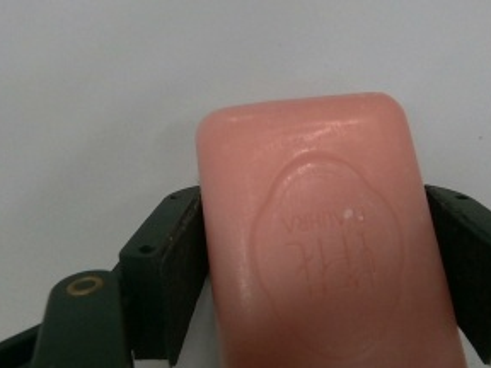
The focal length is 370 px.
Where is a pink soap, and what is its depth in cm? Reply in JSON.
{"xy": [336, 321], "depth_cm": 7.0}
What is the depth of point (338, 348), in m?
0.07
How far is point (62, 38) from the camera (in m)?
0.12
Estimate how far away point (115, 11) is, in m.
0.12
